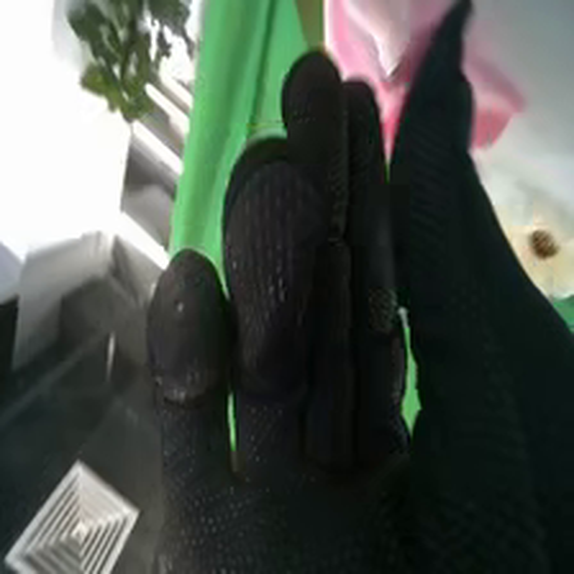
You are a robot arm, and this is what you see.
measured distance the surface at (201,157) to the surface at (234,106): 0.21 m.
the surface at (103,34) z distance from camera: 2.43 m.
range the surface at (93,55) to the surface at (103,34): 0.13 m.
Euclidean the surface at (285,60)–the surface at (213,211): 0.51 m.
